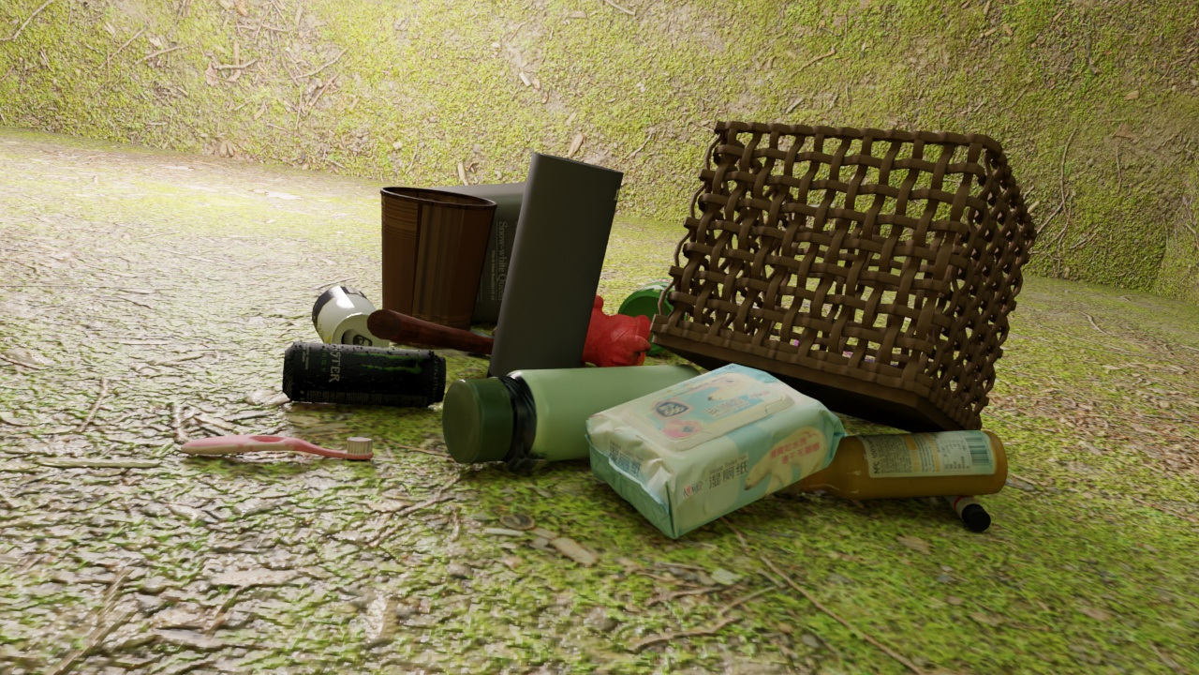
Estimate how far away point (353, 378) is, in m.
0.735
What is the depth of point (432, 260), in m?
0.933
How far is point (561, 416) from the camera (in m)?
0.674
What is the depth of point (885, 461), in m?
0.681
